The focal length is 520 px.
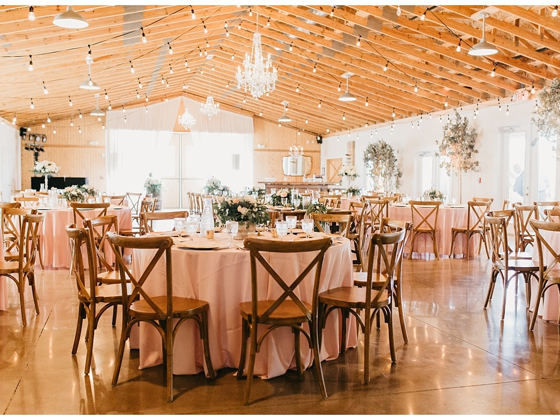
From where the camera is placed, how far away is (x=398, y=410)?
9.37 feet

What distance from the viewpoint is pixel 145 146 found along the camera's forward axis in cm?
1916

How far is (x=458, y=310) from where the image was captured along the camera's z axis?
498 cm

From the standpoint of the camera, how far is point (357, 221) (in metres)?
8.00

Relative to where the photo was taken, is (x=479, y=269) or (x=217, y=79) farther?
(x=217, y=79)

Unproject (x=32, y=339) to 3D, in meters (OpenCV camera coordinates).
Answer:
(-1.89, 0.99, 3.98)

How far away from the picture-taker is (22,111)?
15.5 meters

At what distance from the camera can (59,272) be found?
22.2ft

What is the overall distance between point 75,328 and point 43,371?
0.97m

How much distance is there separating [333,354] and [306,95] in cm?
1268

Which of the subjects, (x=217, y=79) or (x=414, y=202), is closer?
(x=414, y=202)

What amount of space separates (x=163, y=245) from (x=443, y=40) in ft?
25.0

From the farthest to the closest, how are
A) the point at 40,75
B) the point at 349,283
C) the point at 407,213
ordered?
the point at 40,75 > the point at 407,213 > the point at 349,283

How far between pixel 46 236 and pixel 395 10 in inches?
248

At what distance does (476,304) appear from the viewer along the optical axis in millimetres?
5218

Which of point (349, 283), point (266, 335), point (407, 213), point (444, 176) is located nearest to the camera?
point (266, 335)

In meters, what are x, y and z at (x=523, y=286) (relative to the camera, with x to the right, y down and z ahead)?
(2.83, 0.89, 6.16)

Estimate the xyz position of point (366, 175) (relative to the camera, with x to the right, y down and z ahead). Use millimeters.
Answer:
(2966, -1182, 17999)

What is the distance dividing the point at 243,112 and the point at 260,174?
251 cm

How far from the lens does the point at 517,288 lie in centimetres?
557

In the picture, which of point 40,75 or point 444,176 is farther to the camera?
point 444,176

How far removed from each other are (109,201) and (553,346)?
27.3ft

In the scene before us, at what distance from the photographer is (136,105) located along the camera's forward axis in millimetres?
18980
